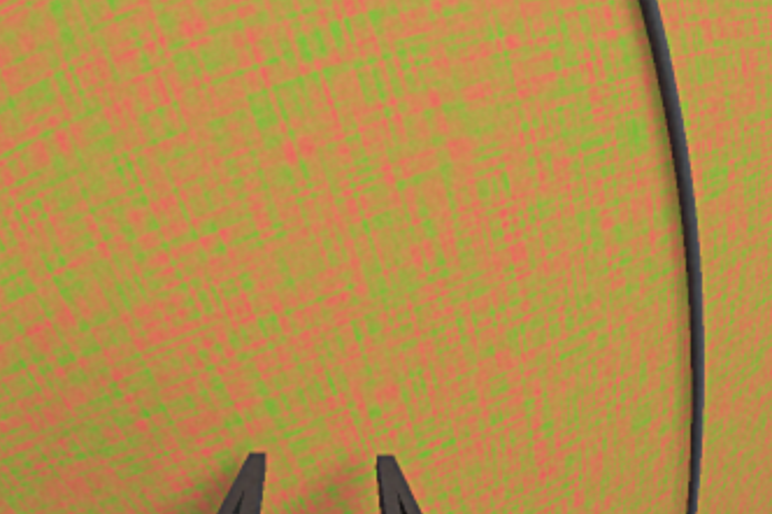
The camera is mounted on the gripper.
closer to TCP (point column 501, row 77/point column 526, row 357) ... point column 526, row 357
